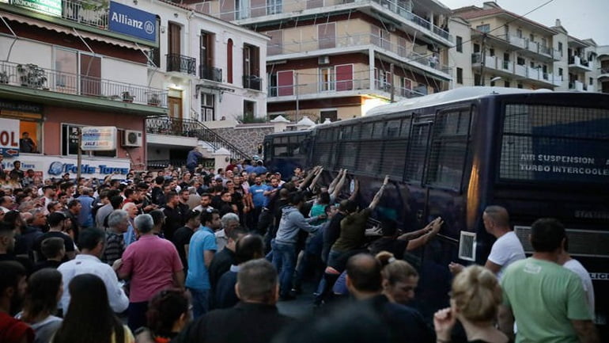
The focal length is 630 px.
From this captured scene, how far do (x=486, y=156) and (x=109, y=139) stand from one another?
14972mm

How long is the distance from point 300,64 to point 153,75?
1869 cm

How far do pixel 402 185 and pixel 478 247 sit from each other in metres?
3.25

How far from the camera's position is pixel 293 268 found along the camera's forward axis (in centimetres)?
1105

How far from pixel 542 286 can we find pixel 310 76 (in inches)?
1730

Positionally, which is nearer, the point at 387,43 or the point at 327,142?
the point at 327,142

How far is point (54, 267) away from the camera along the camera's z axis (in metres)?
6.09

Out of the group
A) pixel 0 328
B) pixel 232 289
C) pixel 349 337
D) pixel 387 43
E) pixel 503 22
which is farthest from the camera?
pixel 503 22

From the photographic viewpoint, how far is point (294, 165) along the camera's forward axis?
76.1 ft

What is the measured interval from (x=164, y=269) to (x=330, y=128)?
11009 millimetres

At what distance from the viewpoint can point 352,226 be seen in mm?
8531

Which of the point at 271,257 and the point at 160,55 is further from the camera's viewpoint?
the point at 160,55

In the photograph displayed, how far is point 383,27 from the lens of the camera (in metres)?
47.8

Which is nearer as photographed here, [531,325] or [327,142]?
[531,325]

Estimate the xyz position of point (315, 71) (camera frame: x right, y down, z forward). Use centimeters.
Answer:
(80, -748, 4756)

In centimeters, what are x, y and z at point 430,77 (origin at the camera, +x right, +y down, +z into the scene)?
(1063, -793, 5341)

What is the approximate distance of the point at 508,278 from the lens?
475 cm

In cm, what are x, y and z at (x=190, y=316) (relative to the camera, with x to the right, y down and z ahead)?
(-78, 99, 434)

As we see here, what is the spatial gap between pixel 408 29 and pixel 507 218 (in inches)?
1818

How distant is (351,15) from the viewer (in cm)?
4528

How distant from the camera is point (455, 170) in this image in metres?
8.30

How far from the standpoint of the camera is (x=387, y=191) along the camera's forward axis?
11281mm

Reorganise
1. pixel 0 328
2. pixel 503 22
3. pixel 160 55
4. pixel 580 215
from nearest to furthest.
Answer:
1. pixel 0 328
2. pixel 580 215
3. pixel 160 55
4. pixel 503 22
